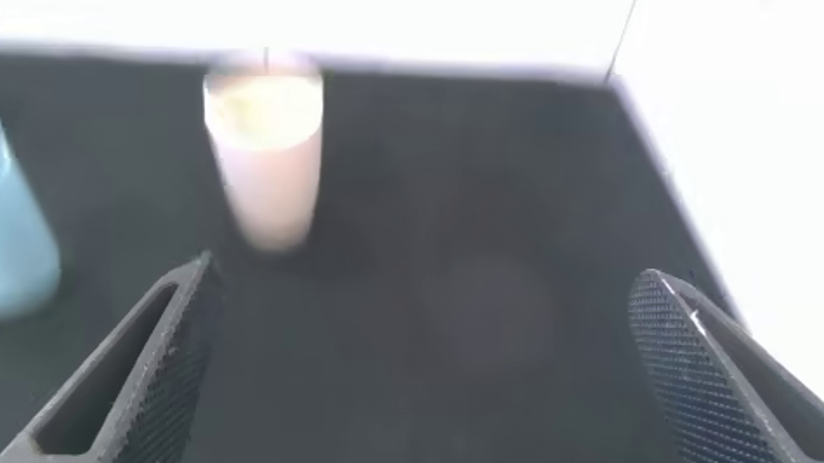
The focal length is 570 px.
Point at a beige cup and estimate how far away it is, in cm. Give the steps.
Position in the image: (264, 92)
Endpoints: (214, 150), (320, 150)
Apparent size = 320 − 214 = 106 px
Real size ≈ 7.0 cm
Depth = focal length × real size / apparent size = 570 × 7.0 / 106 = 37.6 cm
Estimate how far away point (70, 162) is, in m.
0.486
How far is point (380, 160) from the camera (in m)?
0.520
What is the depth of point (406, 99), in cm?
60.7
